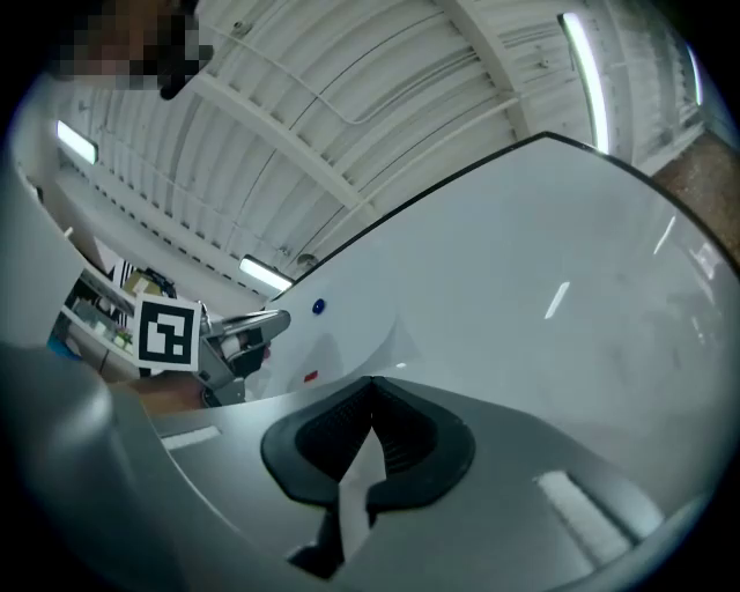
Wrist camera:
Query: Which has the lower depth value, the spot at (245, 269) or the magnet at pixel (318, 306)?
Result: That's the magnet at pixel (318, 306).
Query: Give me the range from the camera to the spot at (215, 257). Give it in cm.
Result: 177.3 centimetres.
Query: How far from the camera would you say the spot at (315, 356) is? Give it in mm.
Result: The camera is 239 millimetres from the spot at (315, 356).
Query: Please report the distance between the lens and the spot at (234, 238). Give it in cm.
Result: 162.4 centimetres from the camera.
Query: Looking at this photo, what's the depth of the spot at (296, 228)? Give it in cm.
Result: It's 161.3 centimetres away.
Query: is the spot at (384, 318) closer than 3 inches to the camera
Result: no
